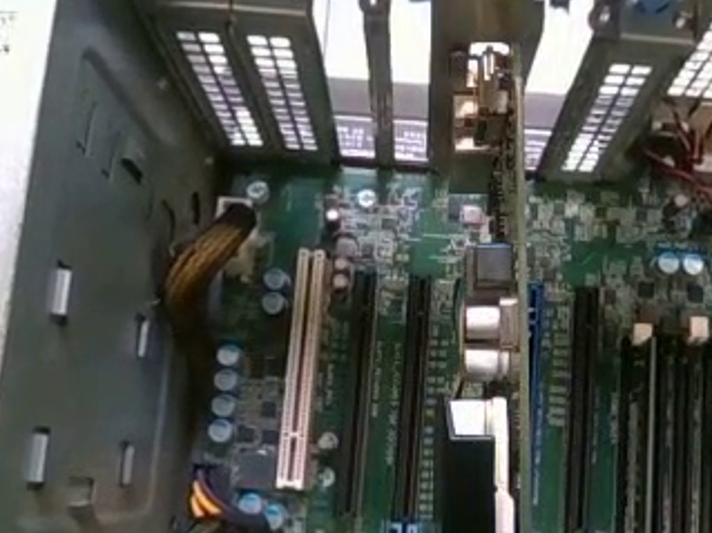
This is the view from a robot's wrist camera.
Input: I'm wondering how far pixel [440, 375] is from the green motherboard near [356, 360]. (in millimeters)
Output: 32 millimetres
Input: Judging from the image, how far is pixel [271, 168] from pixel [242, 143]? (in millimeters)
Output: 18 millimetres
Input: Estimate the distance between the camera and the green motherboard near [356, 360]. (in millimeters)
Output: 321 millimetres
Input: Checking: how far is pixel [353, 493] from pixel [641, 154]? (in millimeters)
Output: 165 millimetres
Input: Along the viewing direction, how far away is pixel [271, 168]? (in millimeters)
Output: 343 millimetres
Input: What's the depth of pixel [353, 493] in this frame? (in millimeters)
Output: 310 millimetres
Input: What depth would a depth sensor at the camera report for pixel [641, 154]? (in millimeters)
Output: 329 millimetres
